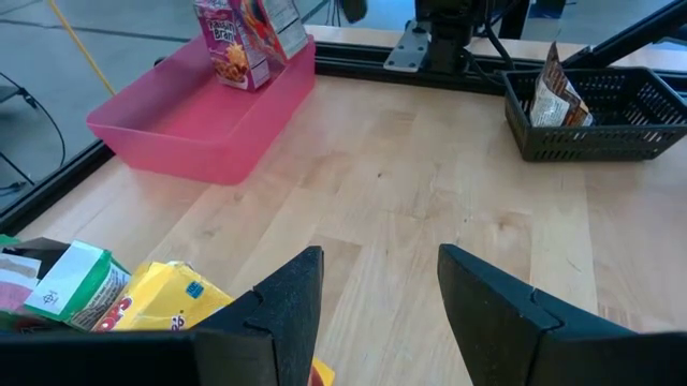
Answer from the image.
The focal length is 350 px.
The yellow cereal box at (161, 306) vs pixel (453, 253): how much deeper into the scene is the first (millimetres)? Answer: 66 mm.
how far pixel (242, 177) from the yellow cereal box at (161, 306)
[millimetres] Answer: 234 mm.
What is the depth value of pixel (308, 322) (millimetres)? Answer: 84 mm.
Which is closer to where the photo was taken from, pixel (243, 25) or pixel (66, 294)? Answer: Pixel (66, 294).
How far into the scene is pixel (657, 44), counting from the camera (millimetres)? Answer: 517 mm.
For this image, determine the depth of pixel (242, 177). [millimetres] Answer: 384 mm.
